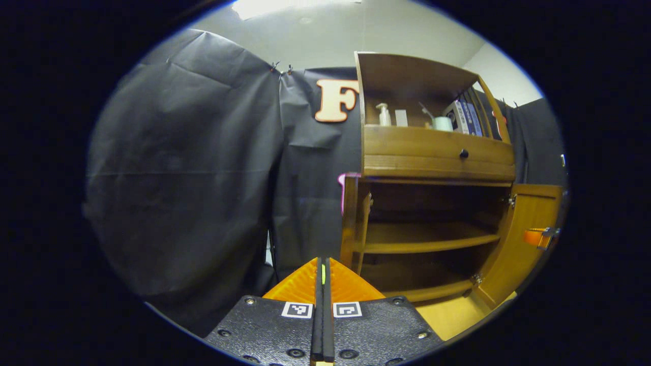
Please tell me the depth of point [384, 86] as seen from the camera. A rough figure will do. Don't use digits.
Sixty-one centimetres.

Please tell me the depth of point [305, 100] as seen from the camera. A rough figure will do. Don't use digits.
Seventy-seven centimetres.

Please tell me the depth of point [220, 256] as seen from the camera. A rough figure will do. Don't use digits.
Thirty-eight centimetres.

